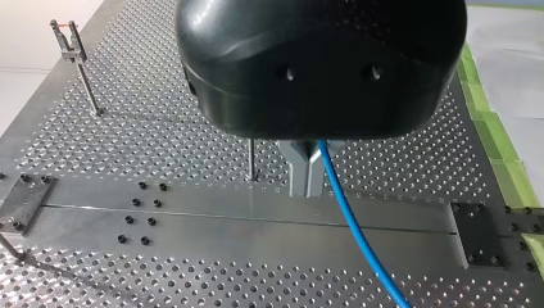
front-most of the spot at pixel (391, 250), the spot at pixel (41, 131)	The spot at pixel (391, 250).
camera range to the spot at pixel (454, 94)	74.4 cm.
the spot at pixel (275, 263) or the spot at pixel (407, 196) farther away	The spot at pixel (407, 196).
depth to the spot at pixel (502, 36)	89.8 cm.
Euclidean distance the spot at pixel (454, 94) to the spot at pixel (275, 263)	49.5 cm.
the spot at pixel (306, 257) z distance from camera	50.4 cm.
